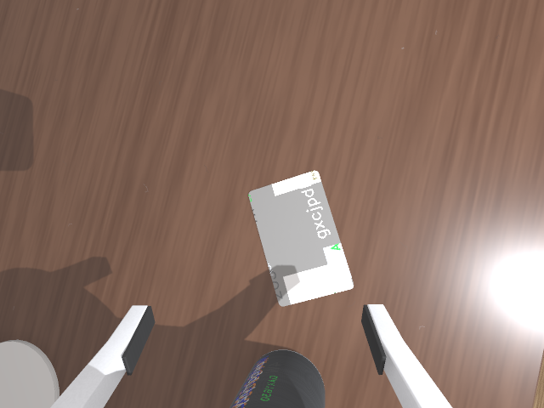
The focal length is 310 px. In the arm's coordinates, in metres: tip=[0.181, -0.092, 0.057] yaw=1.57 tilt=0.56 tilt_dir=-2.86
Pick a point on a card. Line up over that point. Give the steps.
Card: pixel (300, 240)
Going straight down, the gripper lands at: (279, 288)
Gap right in the picture ≈ 0.016 m
Gap up in the picture ≈ 0.035 m
Picture right, in the arm's axes = (cos(yaw), sin(yaw)) = (cos(1.57), sin(1.57)) = (0.001, 1.000)
Picture up, in the arm's axes = (-sin(yaw), cos(yaw)) = (-1.000, 0.001)
Move = gap right · picture right + gap up · picture up = 0.016 · (0.001, 1.000) + 0.035 · (-1.000, 0.001) = (-0.035, 0.016) m
New position = tip + move = (0.181, -0.092) + (-0.035, 0.016) = (0.146, -0.076) m
Distance to move = √((-0.035)² + 0.016²) = 0.038 m
Lined up to begin with (within 0.02 m)? 0.038 ≥ 0.02, so no
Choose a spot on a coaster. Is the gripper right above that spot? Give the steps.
Coaster: pixel (26, 376)
Going straight down, the gripper lands at: (279, 288)
Gap right in the picture ≈ -0.205 m
Gap up in the picture ≈ -0.073 m
Picture right, in the arm's axes = (cos(yaw), sin(yaw)) = (cos(1.57), sin(1.57)) = (0.001, 1.000)
Picture up, in the arm's axes = (-sin(yaw), cos(yaw)) = (-1.000, 0.001)
Move = gap right · picture right + gap up · picture up = -0.205 · (0.001, 1.000) + (-0.073) · (-1.000, 0.001) = (0.073, -0.205) m
New position = tip + move = (0.181, -0.092) + (0.073, -0.205) = (0.254, -0.297) m
Distance to move = √(0.073² + (-0.205)²) = 0.218 m
Lined up (within 0.02 m)? 0.218 ≥ 0.02, so no
